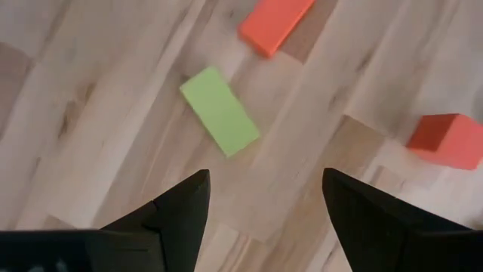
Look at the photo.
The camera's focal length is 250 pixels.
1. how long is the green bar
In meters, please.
I'd put the green bar at 0.061 m.
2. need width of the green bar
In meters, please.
I'd put it at 0.030 m.
